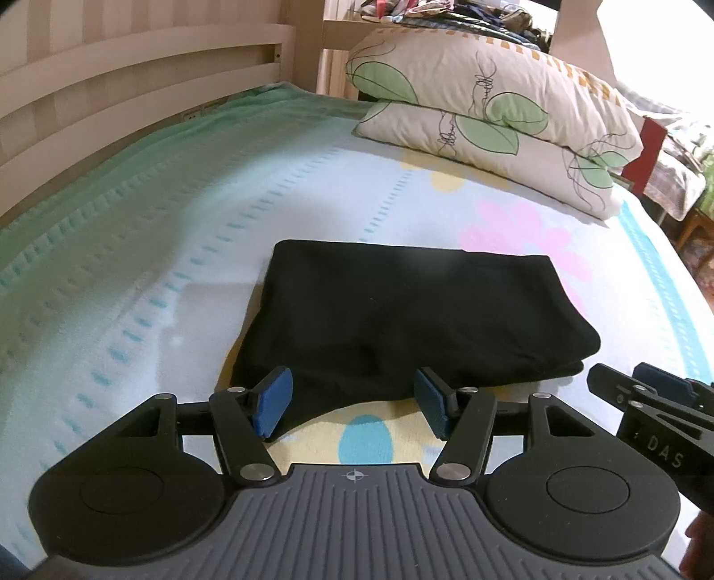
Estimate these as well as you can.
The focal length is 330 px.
depth from camera for the cream wooden rail at (133,103)
I need it in cm.
about 46.5 cm
The surface at (112,399): less than 30 cm from camera? True or false?
true
If you stretched a string from the surface at (566,196) straight to the surface at (318,326), how long would it be? I need it in cm.
about 61.3 cm
